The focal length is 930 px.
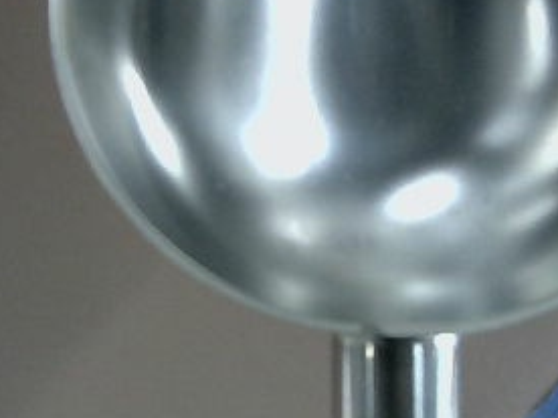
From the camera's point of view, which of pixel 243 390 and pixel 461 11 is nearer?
pixel 461 11

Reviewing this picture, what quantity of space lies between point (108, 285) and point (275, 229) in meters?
0.178

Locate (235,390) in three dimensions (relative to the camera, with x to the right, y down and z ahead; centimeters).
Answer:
(-1.4, 6.0, 30.8)

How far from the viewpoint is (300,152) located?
13.4 centimetres

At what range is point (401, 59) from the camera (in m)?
0.133

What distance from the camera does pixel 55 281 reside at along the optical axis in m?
0.300

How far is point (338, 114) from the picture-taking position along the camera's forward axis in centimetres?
13.3

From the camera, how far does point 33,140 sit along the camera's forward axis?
295 mm

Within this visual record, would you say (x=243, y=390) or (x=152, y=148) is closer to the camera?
(x=152, y=148)

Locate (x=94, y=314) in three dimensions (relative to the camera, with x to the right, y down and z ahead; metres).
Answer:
(-0.059, 0.034, 0.302)

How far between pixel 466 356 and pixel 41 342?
0.139 meters

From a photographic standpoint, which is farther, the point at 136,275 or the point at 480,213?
the point at 136,275

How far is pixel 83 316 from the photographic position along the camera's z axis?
0.990 feet

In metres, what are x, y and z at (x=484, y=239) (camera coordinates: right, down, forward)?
(0.029, 0.004, 0.131)

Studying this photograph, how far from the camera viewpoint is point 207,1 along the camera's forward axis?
13.7cm

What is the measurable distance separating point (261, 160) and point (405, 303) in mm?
29

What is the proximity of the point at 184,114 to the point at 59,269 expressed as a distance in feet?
0.578

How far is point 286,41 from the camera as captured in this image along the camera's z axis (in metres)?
0.134

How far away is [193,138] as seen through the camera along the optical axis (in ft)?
0.446
